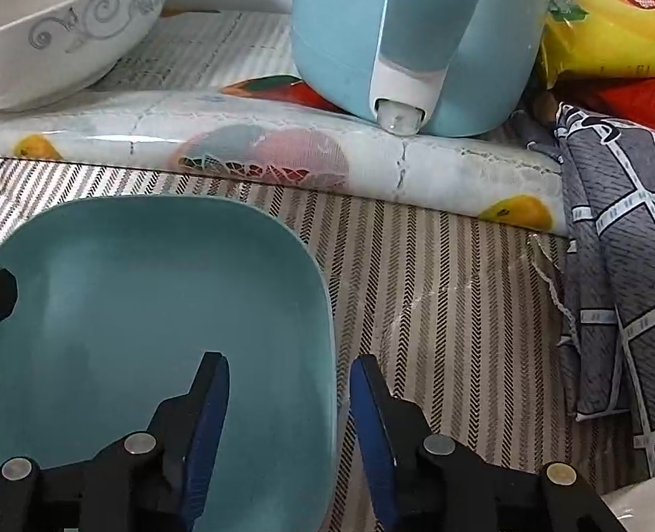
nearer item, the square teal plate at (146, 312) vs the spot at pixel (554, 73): square teal plate at (146, 312)
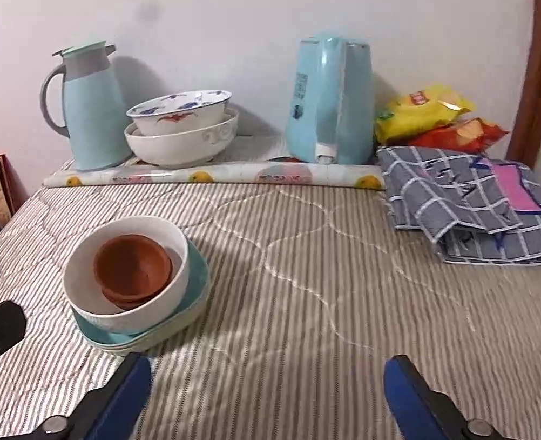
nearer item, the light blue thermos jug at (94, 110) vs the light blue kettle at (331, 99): light blue kettle
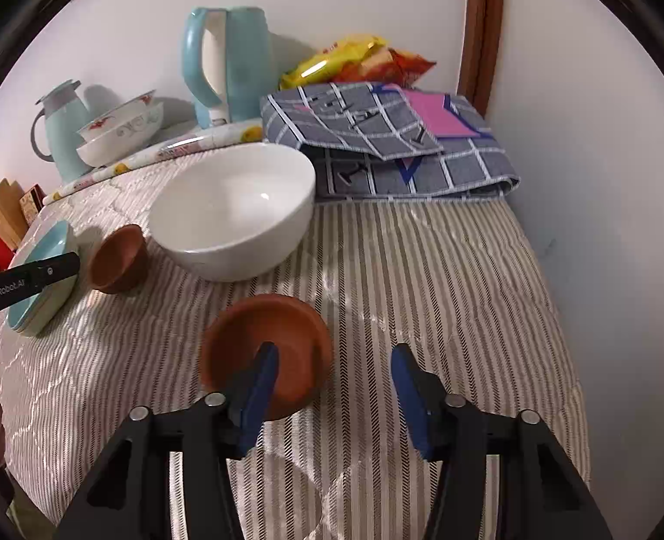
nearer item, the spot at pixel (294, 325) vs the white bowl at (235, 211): spot at pixel (294, 325)
